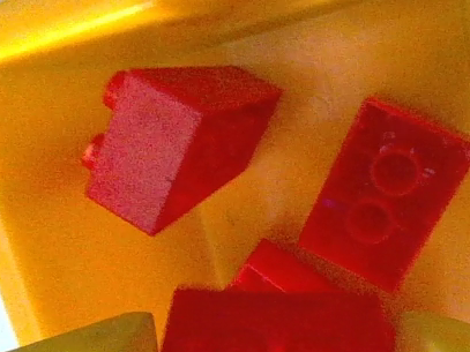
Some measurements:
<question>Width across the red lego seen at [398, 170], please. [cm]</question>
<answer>3.0 cm.</answer>
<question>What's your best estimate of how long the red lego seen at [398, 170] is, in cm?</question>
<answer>4.6 cm.</answer>
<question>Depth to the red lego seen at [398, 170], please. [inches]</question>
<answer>4.6 in.</answer>
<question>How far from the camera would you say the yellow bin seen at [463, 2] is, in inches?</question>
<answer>4.9 in.</answer>
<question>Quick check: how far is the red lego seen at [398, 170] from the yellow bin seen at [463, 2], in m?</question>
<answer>0.051 m.</answer>
